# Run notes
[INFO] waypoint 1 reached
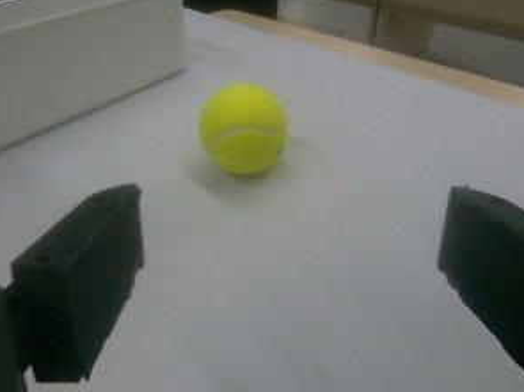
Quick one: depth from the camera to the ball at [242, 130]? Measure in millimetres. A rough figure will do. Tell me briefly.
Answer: 262 mm.
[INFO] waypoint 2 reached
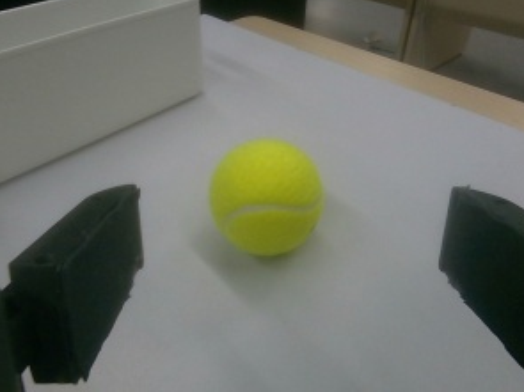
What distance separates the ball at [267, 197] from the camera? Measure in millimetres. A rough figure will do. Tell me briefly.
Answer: The depth is 199 mm.
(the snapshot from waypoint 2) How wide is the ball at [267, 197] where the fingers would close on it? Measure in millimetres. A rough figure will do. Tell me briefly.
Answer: Probably around 63 mm.
